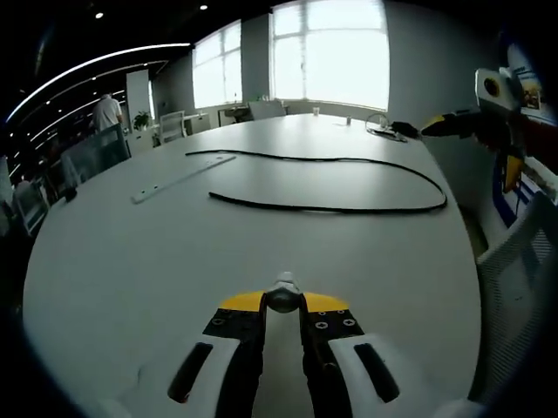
**Question:** what is distance of point (236,72) to the camera
(Unit: centimeters)
**Answer:** 296 cm

**Question:** Point (252,128) or point (241,109), farther from camera?
**Answer:** point (241,109)

**Question:** Would point (404,190) be farther from the viewpoint than point (221,319)? Write 1 for yes and 0 for no.
**Answer:** 1

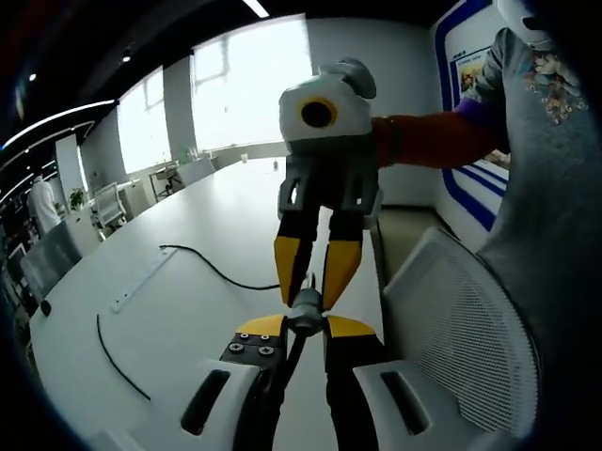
**Question:** what is distance of point (430,256) to the camera
(Unit: centimeters)
**Answer:** 27 cm

**Question:** Point (150,320) or point (150,191), farther from camera?
**Answer:** point (150,191)

**Question:** Would point (296,162) be farther from the viewpoint than point (248,99)? Write 1 for yes and 0 for no.
**Answer:** 0

